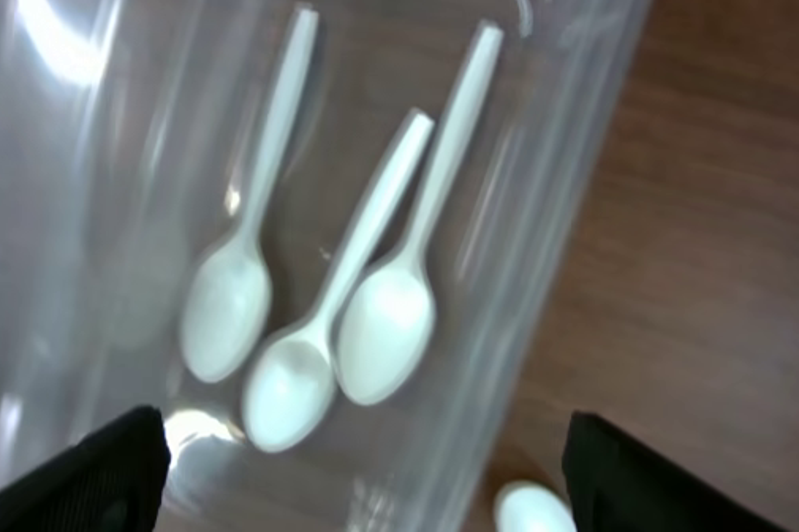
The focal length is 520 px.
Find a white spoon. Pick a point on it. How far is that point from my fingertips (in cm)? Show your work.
Where the fingertips would meet: pixel (362, 433), depth ≈ 9.5 cm
White spoon: pixel (290, 388), depth ≈ 22.8 cm
Ahead = object depth - fingertip depth = 22.8 - 9.5 = 13.3 cm
Right of the fingertips ≈ -3.3 cm
Down from the fingertips ≈ 2.9 cm
Total distance = √(ahead² + right² + down²) = √(13.3² + (-3.3)² + 2.9²) = 14.0 cm
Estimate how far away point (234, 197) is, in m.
0.237
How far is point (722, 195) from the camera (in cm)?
22.1
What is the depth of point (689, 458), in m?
0.229
